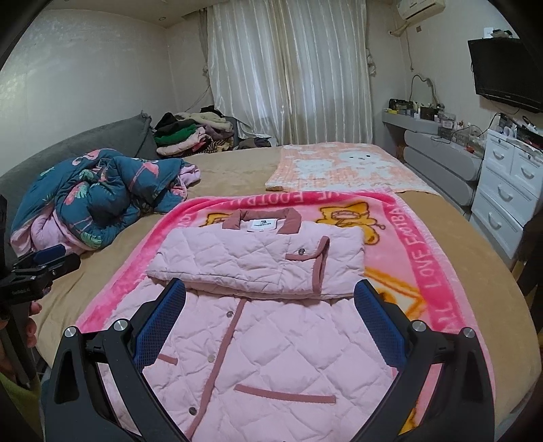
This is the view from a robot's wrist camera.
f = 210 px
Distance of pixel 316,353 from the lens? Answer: 10.5 inches
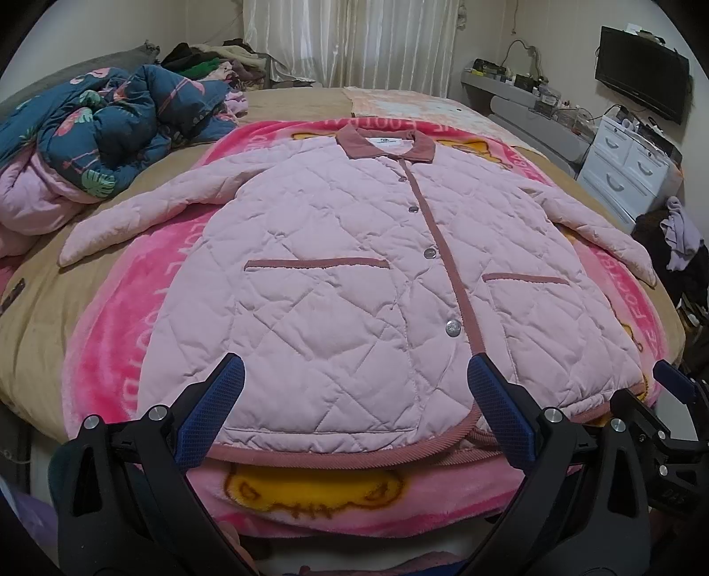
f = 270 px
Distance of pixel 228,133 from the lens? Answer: 24.7 inches
